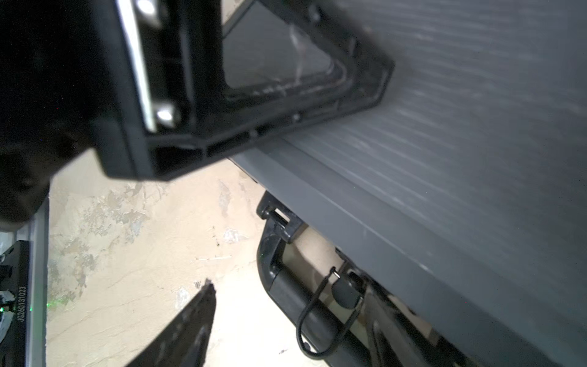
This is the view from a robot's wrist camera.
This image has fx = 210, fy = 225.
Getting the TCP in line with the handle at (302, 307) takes 0.01 m to the right and 0.04 m down.
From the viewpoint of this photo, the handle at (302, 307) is 0.14 m away.
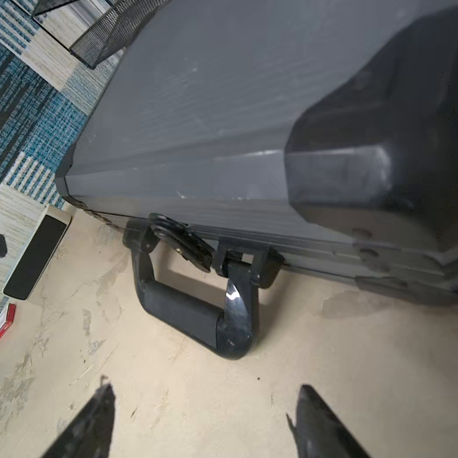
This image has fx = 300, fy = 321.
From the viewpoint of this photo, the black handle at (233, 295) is 0.17 m away.
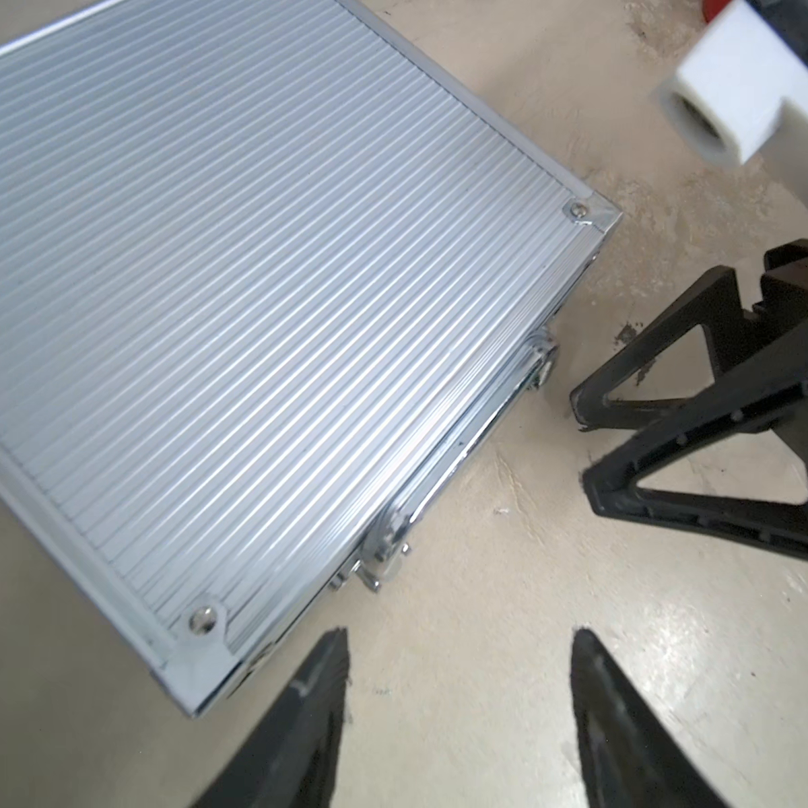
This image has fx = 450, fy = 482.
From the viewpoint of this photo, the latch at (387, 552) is 0.15 m away.
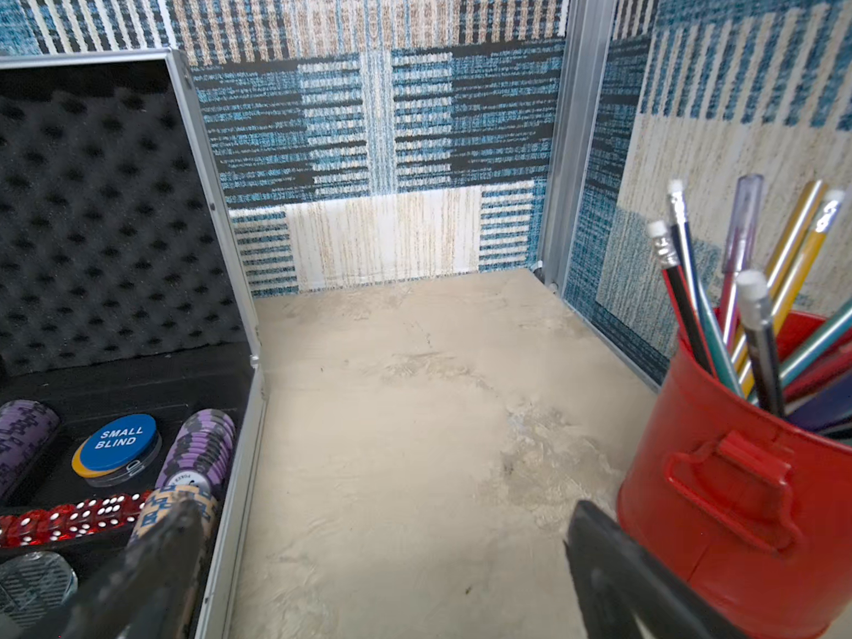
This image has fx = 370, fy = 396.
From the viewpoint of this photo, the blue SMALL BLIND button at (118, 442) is 0.27 m away.
